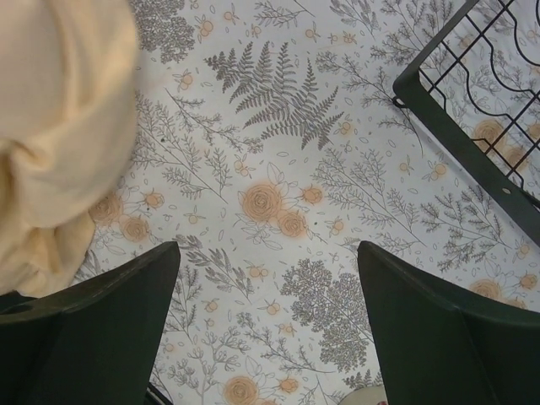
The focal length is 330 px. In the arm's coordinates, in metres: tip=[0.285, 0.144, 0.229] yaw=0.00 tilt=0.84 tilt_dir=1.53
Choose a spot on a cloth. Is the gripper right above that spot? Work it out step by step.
Cloth: at (70, 54)
Where the gripper would land: (261, 216)
Offset right in the picture ≈ -0.147 m
Offset up in the picture ≈ 0.132 m
Picture right, in the arm's axes = (cos(yaw), sin(yaw)) = (cos(0.00), sin(0.00)) = (1.000, 0.000)
Picture up, in the arm's axes = (-sin(yaw), cos(yaw)) = (0.000, 1.000)
Move = offset right × picture right + offset up × picture up = -0.147 × (1.000, 0.000) + 0.132 × (0.000, 1.000) = (-0.147, 0.132) m
New position = tip + move = (0.285, 0.144) + (-0.147, 0.132) = (0.138, 0.276) m
Length of the move = √((-0.147)² + 0.132²) = 0.198 m
Lined up (within 0.02 m)? 0.198 ≥ 0.02, so no
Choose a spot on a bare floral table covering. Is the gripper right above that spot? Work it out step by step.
Bare floral table covering: at (276, 159)
Where the gripper would land: (261, 216)
Offset right in the picture ≈ 0.016 m
Offset up in the picture ≈ 0.062 m
Picture right, in the arm's axes = (cos(yaw), sin(yaw)) = (cos(0.00), sin(0.00)) = (1.000, 0.000)
Picture up, in the arm's axes = (-sin(yaw), cos(yaw)) = (0.000, 1.000)
Move = offset right × picture right + offset up × picture up = 0.016 × (1.000, 0.000) + 0.062 × (0.000, 1.000) = (0.016, 0.062) m
New position = tip + move = (0.285, 0.144) + (0.016, 0.062) = (0.301, 0.206) m
Length of the move = √(0.016² + 0.062²) = 0.064 m
Lined up (within 0.02 m)? 0.064 ≥ 0.02, so no
